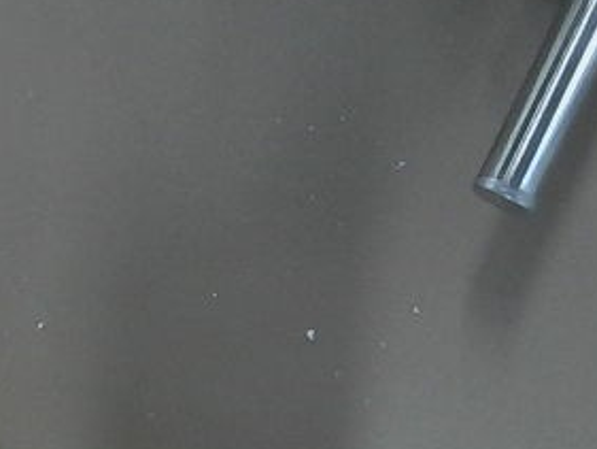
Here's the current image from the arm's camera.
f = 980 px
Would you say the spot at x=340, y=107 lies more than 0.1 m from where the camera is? yes
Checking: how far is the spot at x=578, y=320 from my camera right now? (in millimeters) 323 mm
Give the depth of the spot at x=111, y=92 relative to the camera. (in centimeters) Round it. 35 cm
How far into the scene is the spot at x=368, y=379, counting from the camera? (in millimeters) 333 mm
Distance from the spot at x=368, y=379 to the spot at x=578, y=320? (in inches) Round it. 3 in
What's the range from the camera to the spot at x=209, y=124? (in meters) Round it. 0.35 m
